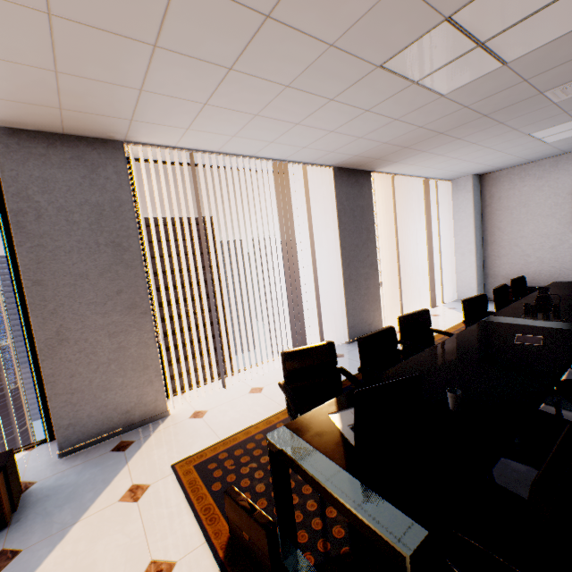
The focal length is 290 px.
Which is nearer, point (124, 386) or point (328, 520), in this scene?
point (328, 520)

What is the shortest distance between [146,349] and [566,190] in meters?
7.93

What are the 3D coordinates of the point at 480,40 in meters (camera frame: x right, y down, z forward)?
(1.37, -1.73, 2.02)

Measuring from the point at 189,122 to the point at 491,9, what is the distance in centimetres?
238

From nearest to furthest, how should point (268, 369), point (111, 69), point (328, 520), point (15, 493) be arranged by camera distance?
point (328, 520) < point (111, 69) < point (15, 493) < point (268, 369)

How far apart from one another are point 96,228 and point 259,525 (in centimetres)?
285

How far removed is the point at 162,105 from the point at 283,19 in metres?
1.26

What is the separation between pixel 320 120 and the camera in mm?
2969

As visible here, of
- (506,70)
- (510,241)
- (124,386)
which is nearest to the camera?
(506,70)

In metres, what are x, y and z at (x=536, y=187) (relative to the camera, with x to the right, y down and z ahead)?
(5.26, -2.07, 6.00)

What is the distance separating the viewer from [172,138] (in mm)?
2994

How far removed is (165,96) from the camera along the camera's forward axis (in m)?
2.25

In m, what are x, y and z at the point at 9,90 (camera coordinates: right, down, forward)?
(-1.92, -1.36, 1.99)

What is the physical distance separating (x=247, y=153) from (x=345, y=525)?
3.79m

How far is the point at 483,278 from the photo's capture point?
704cm

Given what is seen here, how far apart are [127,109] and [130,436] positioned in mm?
3076

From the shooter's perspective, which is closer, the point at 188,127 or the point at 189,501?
the point at 189,501

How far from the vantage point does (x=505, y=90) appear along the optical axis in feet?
9.14

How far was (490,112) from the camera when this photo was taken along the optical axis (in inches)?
128

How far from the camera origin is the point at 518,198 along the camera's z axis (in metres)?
6.26

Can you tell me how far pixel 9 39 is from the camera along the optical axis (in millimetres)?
1576

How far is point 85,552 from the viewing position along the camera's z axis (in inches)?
68.9

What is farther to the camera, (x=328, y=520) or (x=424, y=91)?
(x=424, y=91)
